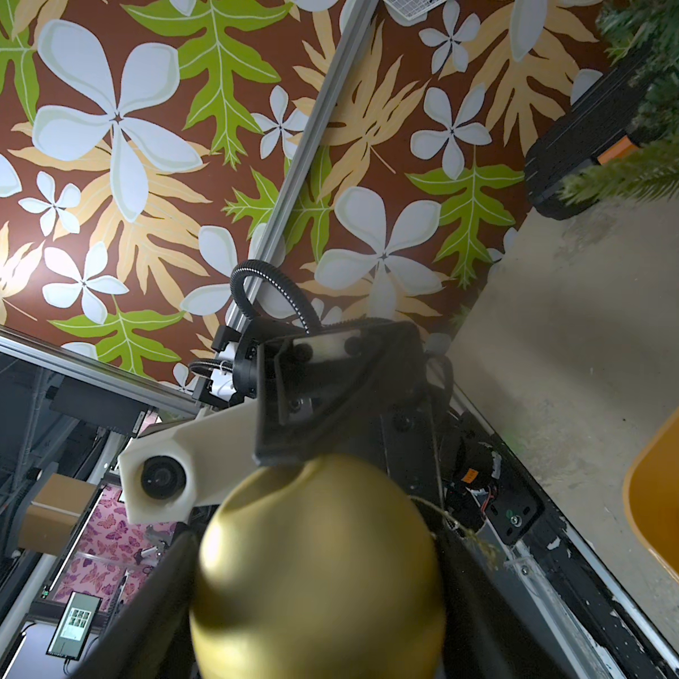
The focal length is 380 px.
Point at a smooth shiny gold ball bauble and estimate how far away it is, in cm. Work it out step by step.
Location: (319, 585)
Edges: (198, 566), (437, 566)
Apparent span = 437 - 198 = 239 px
True span ~ 5.1 cm
Distance from the camera = focal length * true span / apparent span = 380 * 5.1 / 239 = 8.1 cm
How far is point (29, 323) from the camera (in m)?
0.710
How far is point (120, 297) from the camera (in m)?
0.711
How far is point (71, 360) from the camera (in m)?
0.730
